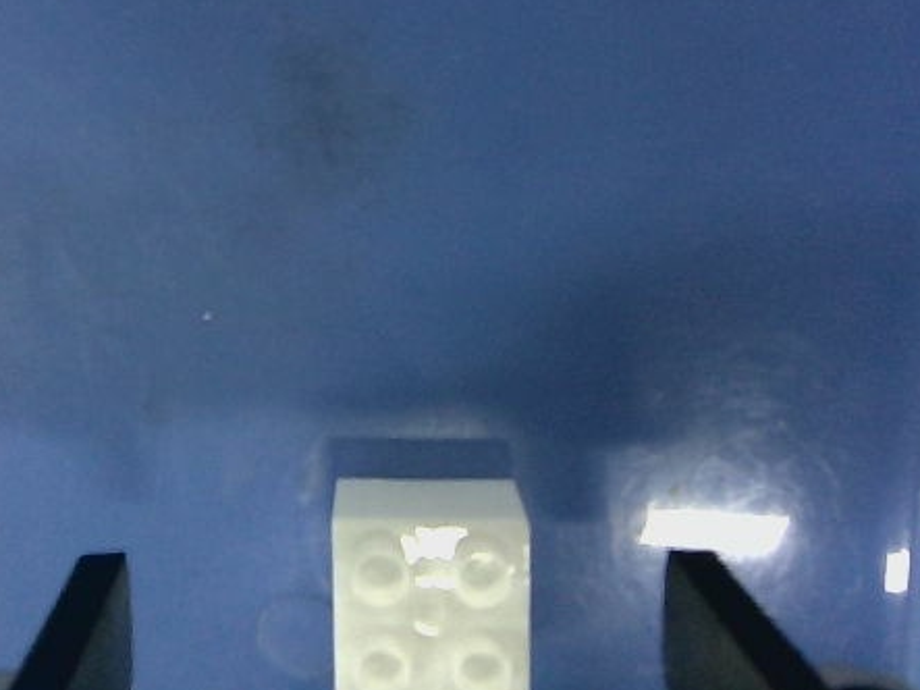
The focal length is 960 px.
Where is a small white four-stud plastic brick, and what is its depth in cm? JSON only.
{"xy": [430, 553], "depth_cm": 17.4}
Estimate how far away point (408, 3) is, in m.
0.19
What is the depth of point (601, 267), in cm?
19.6
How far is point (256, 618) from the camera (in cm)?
21.2
